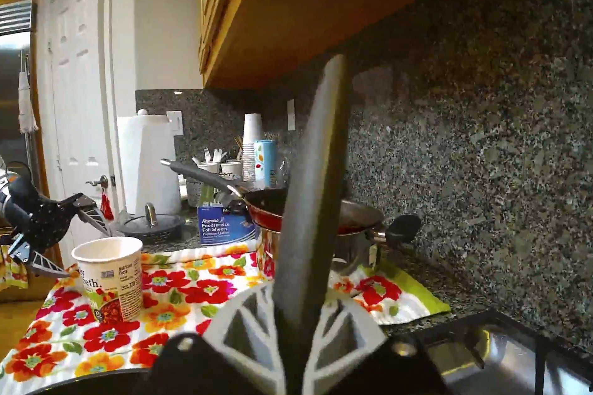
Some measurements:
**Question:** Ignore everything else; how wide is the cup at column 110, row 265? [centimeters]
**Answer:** Just about 7.0 cm.

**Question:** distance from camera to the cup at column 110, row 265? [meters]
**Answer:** Looks like 0.344 m.

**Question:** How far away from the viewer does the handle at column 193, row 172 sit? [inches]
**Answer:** About 21.1 in from the camera.

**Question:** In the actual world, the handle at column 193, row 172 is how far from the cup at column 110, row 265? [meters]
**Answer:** It's about 0.234 m.

